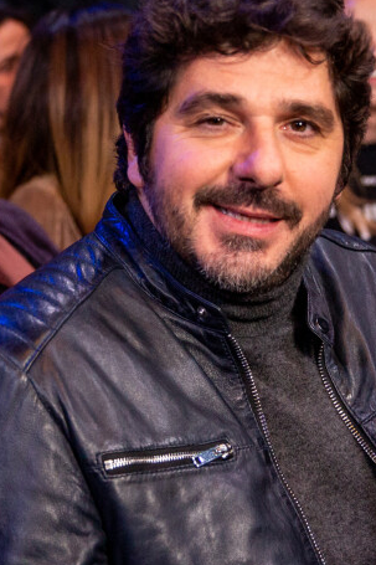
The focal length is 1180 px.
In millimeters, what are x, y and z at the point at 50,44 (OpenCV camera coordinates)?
(-374, -647, 3239)

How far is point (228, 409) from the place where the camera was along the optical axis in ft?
4.86

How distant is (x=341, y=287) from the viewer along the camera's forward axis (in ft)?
5.75

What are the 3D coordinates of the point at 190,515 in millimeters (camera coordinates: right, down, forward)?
(3, 277, 1395)

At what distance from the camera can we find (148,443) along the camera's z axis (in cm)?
141

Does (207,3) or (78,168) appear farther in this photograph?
(78,168)

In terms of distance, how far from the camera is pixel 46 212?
316 cm

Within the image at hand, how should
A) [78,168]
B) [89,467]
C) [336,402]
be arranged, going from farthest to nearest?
1. [78,168]
2. [336,402]
3. [89,467]

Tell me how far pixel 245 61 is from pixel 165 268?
0.94ft

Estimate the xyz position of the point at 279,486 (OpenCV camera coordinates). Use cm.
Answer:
(12, 26, 147)

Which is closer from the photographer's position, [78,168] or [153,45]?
[153,45]

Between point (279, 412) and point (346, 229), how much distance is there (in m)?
1.83

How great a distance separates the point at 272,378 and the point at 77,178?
1.66m

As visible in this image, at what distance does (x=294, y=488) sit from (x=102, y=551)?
284 millimetres

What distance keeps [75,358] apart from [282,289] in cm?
33

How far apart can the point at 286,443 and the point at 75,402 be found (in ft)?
1.03

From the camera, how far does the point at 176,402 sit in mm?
1449

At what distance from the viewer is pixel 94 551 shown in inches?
52.8

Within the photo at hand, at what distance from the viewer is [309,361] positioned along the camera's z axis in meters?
1.63

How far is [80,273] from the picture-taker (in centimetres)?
152

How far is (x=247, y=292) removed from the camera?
153 centimetres

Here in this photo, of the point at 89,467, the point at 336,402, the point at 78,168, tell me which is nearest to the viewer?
the point at 89,467

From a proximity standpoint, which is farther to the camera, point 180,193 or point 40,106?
point 40,106
